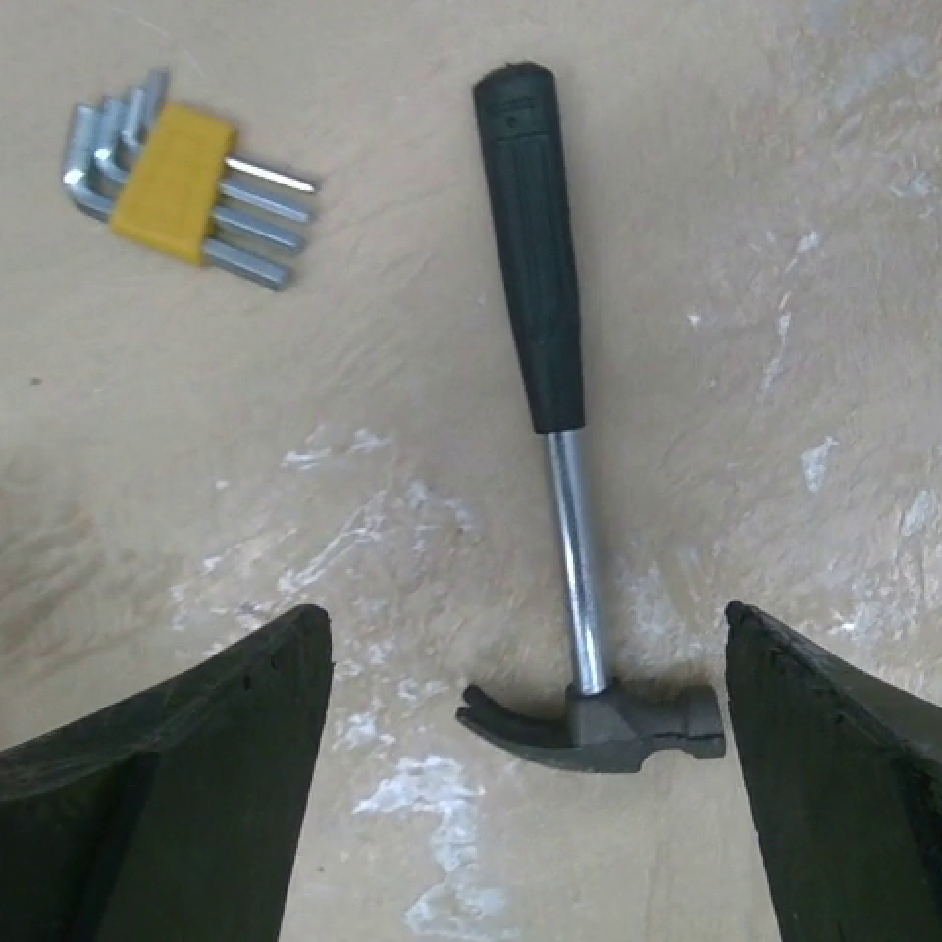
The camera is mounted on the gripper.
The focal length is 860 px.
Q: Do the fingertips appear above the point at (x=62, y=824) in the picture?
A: yes
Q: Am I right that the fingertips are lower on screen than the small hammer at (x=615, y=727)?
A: no
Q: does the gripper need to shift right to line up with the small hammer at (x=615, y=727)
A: yes
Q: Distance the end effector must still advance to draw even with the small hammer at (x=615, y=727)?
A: around 15 mm
